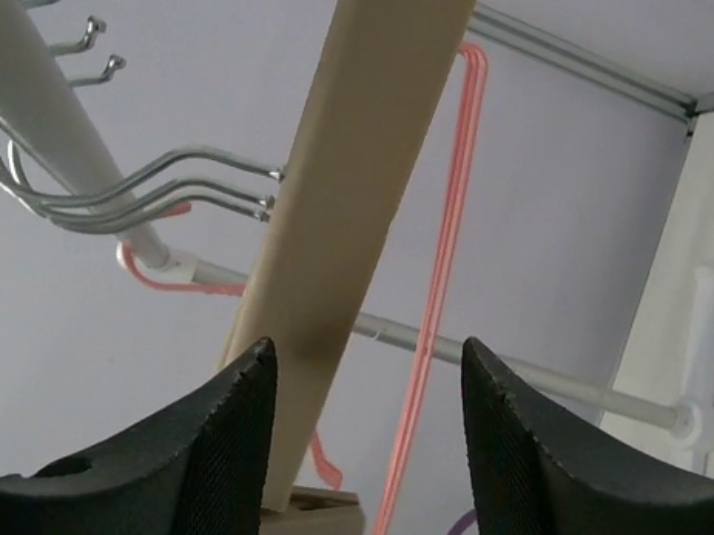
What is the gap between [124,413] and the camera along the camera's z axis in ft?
2.57

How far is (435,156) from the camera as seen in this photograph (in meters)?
0.82

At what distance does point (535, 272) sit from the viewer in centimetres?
85.7

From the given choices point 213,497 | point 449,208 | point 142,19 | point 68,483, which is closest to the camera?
point 68,483

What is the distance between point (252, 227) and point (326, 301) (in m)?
0.65

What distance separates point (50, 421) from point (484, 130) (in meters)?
0.68

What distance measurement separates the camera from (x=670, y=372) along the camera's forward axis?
0.72 meters

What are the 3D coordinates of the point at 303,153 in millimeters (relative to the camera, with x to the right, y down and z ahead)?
(-12, -26, 138)

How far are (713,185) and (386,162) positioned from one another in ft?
2.47

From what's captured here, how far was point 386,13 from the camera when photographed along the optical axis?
0.420 feet

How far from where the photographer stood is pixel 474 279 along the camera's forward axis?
0.84 metres

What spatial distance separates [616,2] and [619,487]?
0.72m

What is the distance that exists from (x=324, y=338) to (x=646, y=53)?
2.494ft

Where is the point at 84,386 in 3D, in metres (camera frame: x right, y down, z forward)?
(-0.343, 0.149, 0.772)

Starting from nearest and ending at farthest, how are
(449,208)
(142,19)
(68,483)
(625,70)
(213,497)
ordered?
(68,483)
(213,497)
(449,208)
(142,19)
(625,70)

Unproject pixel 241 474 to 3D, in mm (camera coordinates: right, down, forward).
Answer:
(-20, 36, 105)

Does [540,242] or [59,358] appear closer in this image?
[59,358]

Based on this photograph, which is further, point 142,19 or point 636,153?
point 636,153

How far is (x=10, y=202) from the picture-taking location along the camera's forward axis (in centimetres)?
73.7

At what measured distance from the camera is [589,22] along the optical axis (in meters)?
0.72

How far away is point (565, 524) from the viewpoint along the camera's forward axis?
0.205 feet

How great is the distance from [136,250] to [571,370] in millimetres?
678

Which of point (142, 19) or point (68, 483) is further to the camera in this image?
point (142, 19)
